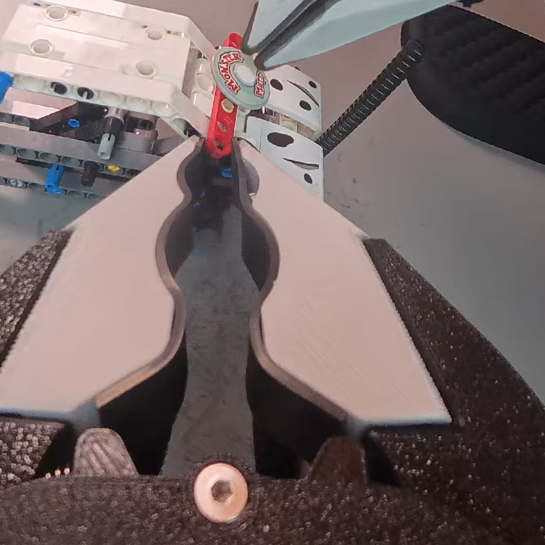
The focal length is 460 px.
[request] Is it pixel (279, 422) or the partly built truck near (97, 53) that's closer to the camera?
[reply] pixel (279, 422)
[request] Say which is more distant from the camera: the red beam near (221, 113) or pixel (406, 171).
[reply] pixel (406, 171)
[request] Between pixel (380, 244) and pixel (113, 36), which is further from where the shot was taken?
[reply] pixel (113, 36)
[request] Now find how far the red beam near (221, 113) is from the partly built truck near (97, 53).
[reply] roughly 4.3 cm
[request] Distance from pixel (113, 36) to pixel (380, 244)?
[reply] roughly 10.7 cm
